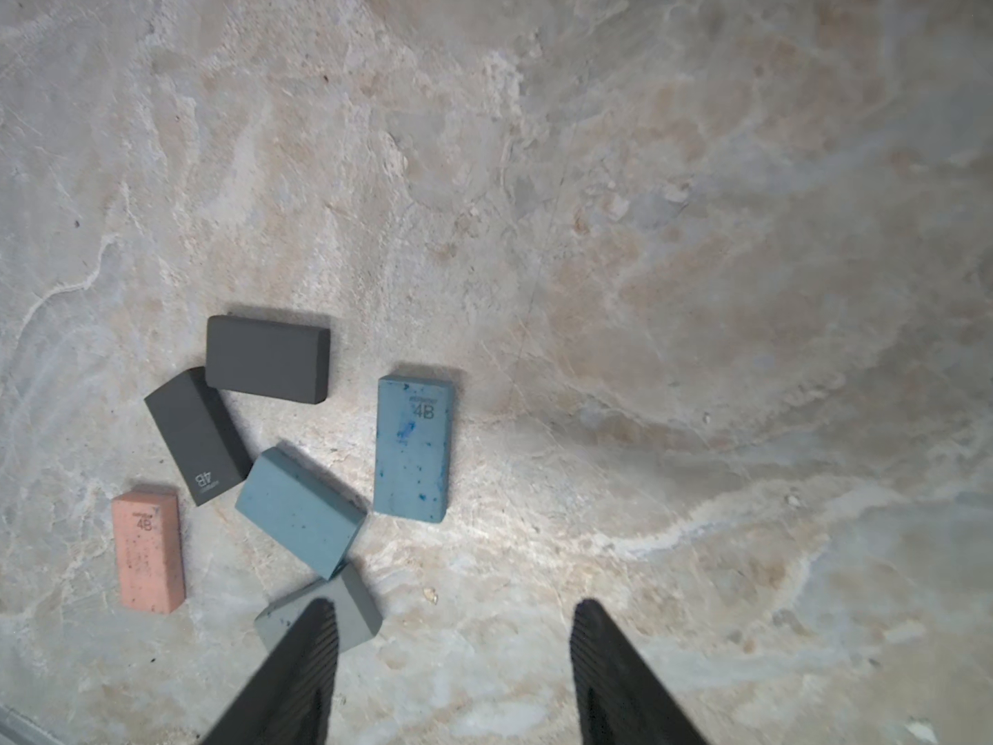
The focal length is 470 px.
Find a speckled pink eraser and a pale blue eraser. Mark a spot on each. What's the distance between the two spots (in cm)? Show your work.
Speckled pink eraser: at (145, 514), depth ~ 18.4 cm
Pale blue eraser: at (416, 403), depth ~ 15.3 cm
Difference across the image ~ 11.8 cm
Depth difference = 18.4 - 15.3 = 3.1 cm
Straight-line distance = sqrt(difference across the image**2 + depth difference**2) = sqrt(11.8**2 + 3.1**2) = 12.2 cm
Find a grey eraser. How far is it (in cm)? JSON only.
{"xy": [356, 598], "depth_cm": 16.9}
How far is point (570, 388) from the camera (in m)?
0.151
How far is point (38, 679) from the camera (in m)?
0.222
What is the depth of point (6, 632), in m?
0.224
